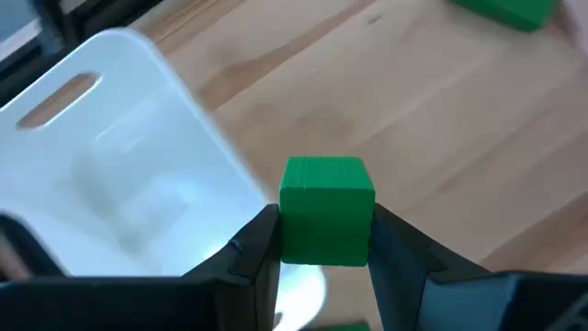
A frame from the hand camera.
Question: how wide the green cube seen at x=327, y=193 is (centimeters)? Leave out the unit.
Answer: 2.9

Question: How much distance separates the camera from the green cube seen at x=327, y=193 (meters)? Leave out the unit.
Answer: 0.091

